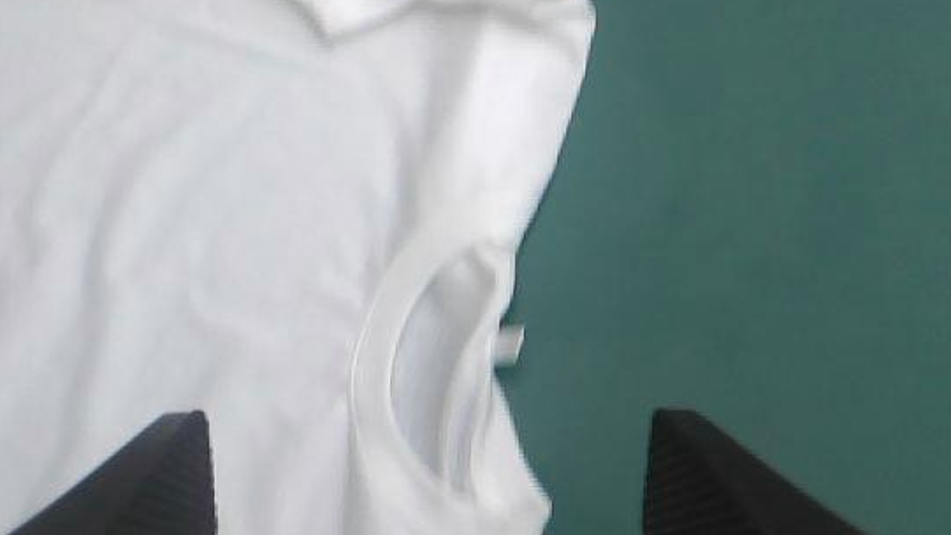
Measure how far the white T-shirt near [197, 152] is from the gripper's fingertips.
14.6 in
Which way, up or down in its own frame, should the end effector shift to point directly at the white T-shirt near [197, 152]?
down
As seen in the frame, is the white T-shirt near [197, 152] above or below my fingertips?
above
